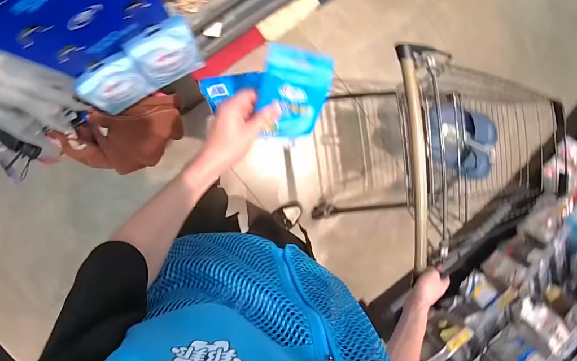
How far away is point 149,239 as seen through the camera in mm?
371

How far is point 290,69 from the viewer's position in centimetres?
43.7

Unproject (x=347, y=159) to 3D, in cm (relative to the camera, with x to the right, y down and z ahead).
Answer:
(26.0, -9.9, 152.3)

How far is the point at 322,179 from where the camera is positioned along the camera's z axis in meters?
1.508

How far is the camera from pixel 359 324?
0.351 m

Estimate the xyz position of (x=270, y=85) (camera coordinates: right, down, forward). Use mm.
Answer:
(-20, -125, 446)

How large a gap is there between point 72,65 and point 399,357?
0.627m

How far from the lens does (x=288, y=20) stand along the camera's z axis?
3.898ft

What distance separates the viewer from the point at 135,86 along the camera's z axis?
479 millimetres

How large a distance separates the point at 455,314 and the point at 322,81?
1.260 meters

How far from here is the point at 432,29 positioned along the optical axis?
58.63 inches

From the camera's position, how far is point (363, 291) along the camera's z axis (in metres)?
1.605

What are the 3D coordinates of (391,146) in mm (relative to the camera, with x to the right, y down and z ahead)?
(470, -166, 1537)

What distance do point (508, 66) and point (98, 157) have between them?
210.8cm

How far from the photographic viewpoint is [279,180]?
1.489 meters

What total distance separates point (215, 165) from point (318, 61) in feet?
0.629

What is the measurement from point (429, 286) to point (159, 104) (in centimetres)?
75.0
